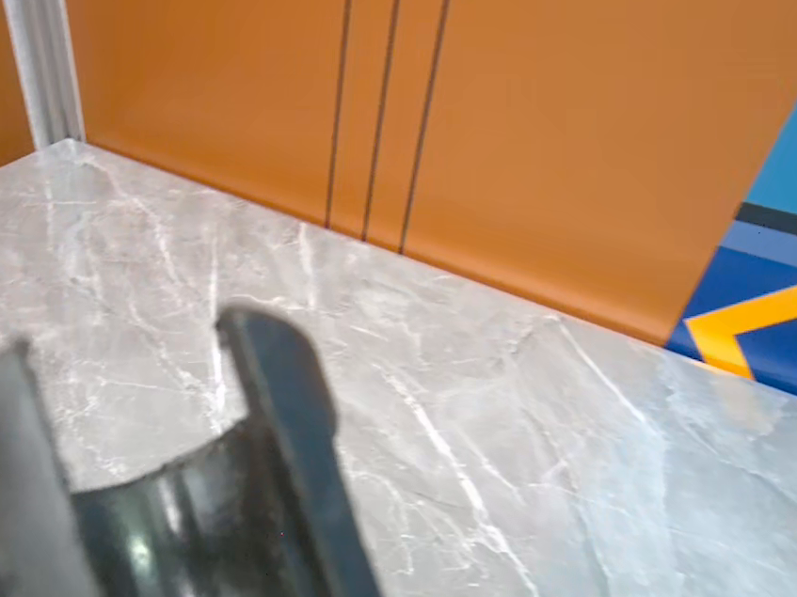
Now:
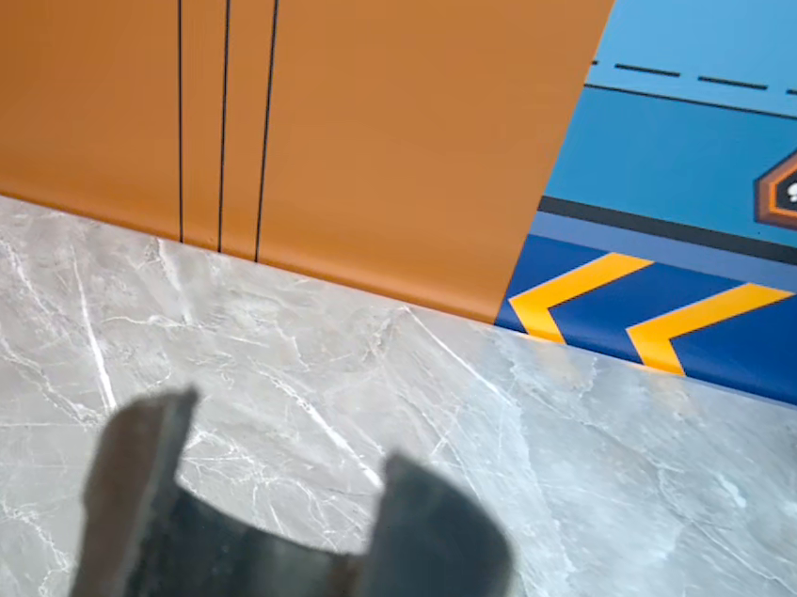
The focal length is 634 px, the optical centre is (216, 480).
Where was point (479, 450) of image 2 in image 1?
[603, 481]
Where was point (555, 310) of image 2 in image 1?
[744, 339]
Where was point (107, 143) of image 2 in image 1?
[266, 123]
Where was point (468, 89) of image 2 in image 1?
[661, 75]
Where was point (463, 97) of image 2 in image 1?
[654, 83]
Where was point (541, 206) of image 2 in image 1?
[740, 214]
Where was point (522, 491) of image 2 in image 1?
[645, 533]
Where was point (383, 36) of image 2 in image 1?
[566, 14]
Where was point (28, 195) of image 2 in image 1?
[188, 171]
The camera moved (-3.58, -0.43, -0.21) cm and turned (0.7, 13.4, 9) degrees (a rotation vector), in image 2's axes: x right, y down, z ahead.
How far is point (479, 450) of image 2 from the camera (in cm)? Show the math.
Same point in image 1: (603, 481)
Lens distortion: small
Corrected for the turn = (603, 481) rotated by (-0.7, -13.4, -9) degrees = (419, 445)
Parallax in x = 419 - 479 = -60 px
Pixels from centre = 419 - 216 = 203 px
Depth = (focal length × move right - pixels from centre × move ahead) / parallax = (634 × (-3.58) - 203 × (-0.21)) / (-60) = (-2269.72 - (-42.63)) / (-60) = -2227.09 / (-60) = 37.1 cm
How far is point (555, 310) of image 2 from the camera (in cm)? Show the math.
Same point in image 1: (744, 339)
Lens distortion: small, but non-square pixels can throw off triangulation
Depth by eye ≈ 47.6 cm
